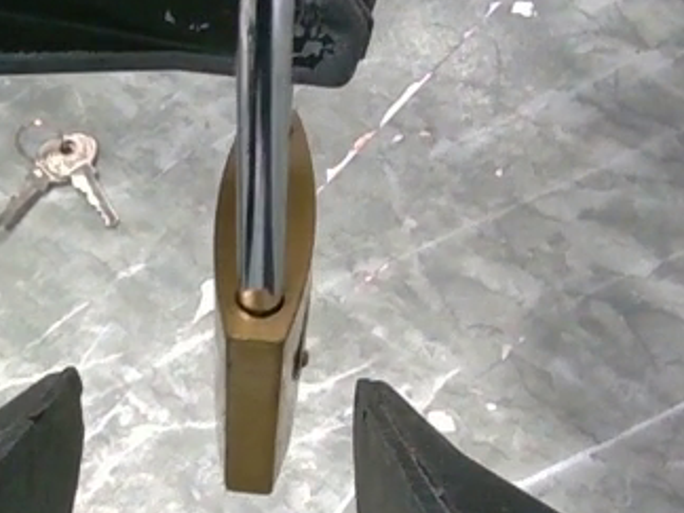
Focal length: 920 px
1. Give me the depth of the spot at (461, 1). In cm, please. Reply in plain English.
33cm or so.
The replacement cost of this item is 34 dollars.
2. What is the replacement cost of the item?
The replacement cost is 34 dollars.
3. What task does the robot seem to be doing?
It seems to be moving its open gripper toward a brass padlock to grasp it.
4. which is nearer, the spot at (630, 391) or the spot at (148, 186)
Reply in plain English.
That's the spot at (630, 391).
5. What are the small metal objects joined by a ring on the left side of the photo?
They are a pair of keys.
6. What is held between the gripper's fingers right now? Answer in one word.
Nothing
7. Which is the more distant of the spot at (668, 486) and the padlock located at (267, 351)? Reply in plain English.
I'd go with the spot at (668, 486).
